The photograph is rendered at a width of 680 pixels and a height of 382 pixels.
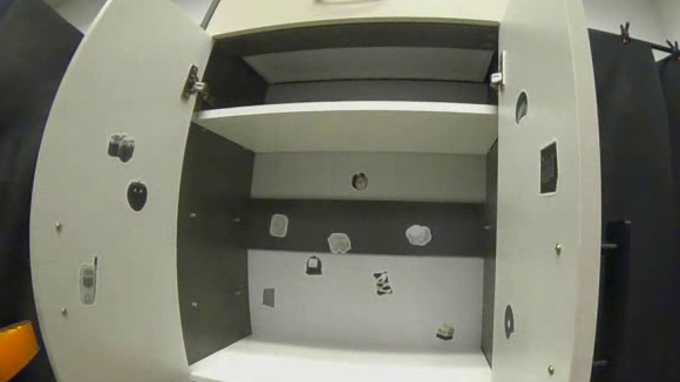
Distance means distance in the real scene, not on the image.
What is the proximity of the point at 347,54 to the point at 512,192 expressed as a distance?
51.2cm

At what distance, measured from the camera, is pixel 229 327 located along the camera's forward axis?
727mm

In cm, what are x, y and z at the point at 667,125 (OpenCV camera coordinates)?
(105.2, -29.4, 87.7)

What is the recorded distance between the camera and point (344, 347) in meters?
0.74

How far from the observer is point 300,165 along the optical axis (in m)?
0.88

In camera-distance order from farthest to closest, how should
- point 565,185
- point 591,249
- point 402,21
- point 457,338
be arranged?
point 457,338
point 402,21
point 565,185
point 591,249

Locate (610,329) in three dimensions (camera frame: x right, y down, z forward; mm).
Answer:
(748, 453, 790)

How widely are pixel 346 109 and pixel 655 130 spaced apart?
1.04 meters

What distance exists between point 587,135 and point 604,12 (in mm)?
2334

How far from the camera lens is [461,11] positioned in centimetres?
56.2

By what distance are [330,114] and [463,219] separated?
0.40 meters

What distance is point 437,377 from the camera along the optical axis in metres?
0.53

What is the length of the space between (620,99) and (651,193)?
383mm

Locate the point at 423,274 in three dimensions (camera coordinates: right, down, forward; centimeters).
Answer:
(17.7, 20.6, 77.4)

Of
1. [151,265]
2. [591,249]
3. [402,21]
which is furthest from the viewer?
[402,21]

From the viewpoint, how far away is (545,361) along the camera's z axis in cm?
23.3

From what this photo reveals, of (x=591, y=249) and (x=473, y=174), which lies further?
(x=473, y=174)

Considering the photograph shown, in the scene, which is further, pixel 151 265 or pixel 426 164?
pixel 426 164

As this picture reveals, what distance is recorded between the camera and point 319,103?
59.1 cm

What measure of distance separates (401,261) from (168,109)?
1.906ft

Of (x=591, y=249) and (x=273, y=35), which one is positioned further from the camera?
(x=273, y=35)

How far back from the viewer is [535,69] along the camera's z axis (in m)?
0.32

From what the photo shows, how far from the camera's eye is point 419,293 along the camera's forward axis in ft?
2.52
